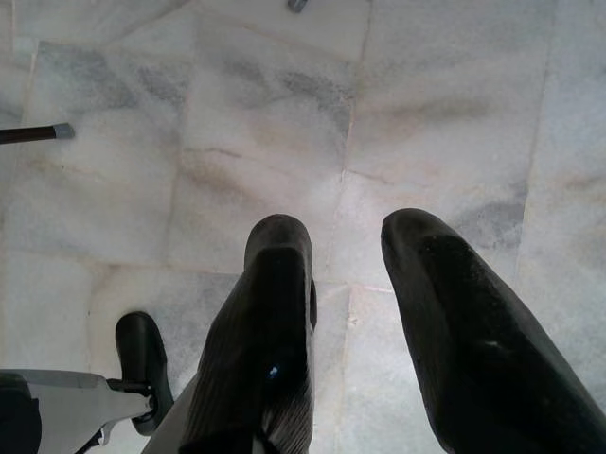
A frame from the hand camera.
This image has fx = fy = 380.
Input: please estimate depth for the surface at <49, 234>
(in cm)
Output: 61.0 cm.
Input: Estimate the camera's range to the surface at <523, 72>. (in cm)
Output: 64.2 cm.
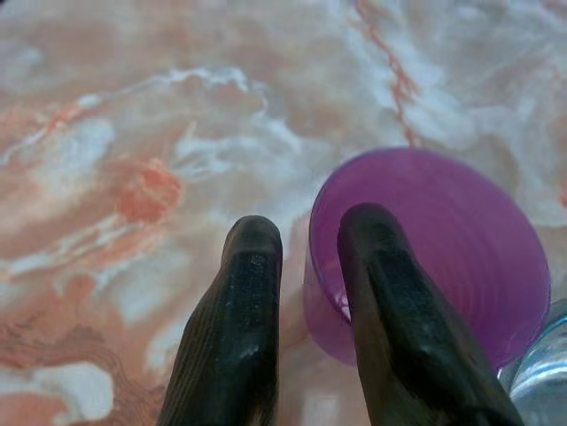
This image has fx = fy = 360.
Input: please estimate depth for the surface at <510, 160>
(in cm)
Output: 23.8 cm.
Input: Estimate the camera's range to the surface at <200, 100>. (in cm)
Output: 23.7 cm.
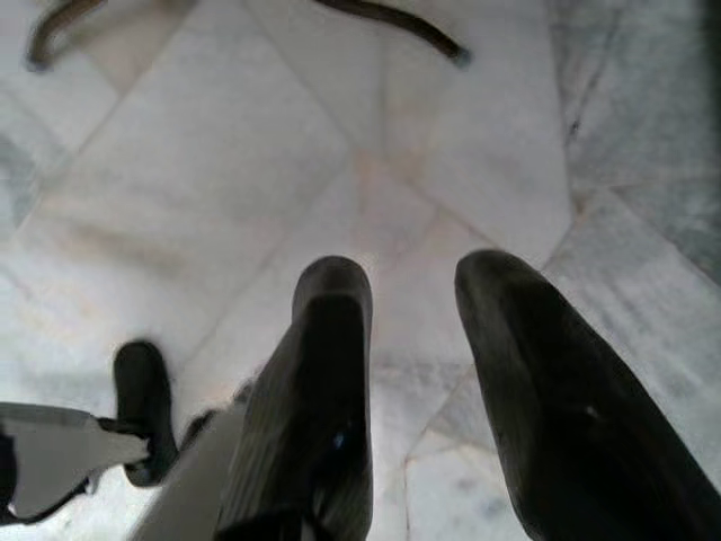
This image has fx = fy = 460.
Input: please estimate depth for the surface at <451, 227>
(in cm)
Output: 63.4 cm.
Input: Estimate the camera's range to the surface at <243, 188>. (in cm)
Output: 62.8 cm.
